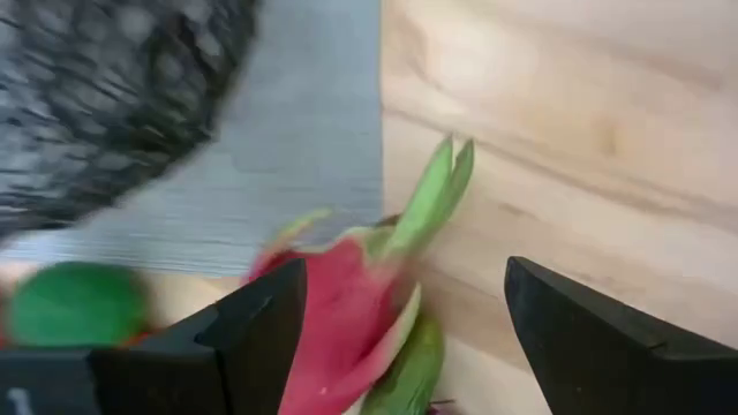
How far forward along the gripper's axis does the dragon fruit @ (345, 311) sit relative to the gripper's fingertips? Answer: Approximately 5.3 cm.
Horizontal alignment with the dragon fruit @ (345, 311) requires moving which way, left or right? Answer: Left.
